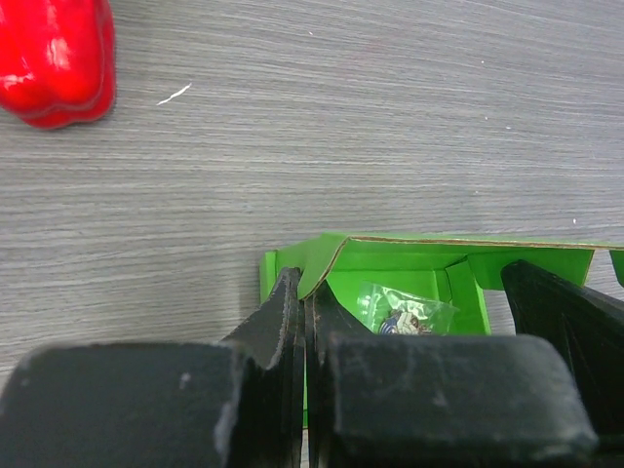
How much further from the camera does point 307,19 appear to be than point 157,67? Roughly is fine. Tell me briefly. by 0.05 m
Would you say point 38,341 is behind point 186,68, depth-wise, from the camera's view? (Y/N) N
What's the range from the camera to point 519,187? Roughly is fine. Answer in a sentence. That's 0.29 m.
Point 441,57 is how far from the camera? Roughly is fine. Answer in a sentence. Its depth is about 0.31 m.
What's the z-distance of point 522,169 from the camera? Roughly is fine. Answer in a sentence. Its depth is about 0.30 m.
